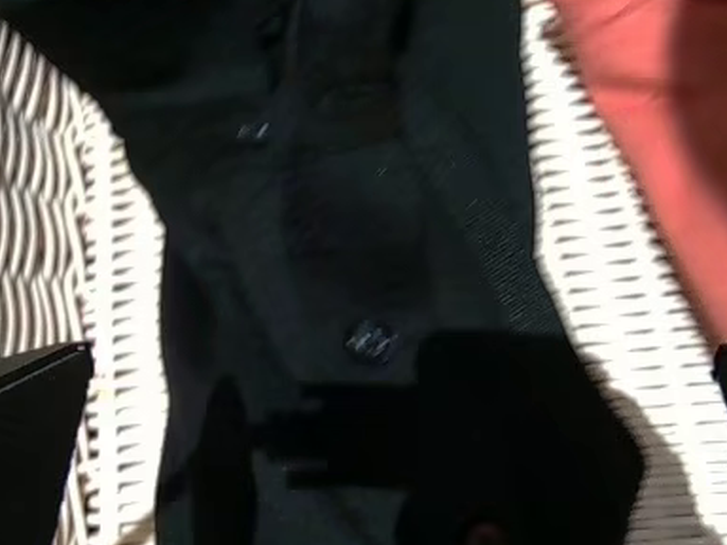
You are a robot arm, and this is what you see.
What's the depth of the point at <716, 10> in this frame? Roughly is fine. About 19 centimetres.
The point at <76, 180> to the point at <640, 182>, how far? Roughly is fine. About 15 centimetres.
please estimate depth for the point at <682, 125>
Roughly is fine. About 19 centimetres.
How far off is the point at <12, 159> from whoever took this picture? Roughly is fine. About 18 centimetres.
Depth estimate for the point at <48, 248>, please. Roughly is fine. About 18 centimetres.
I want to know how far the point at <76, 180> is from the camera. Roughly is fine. About 20 centimetres.
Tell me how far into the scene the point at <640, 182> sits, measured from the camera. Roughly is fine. About 20 centimetres.
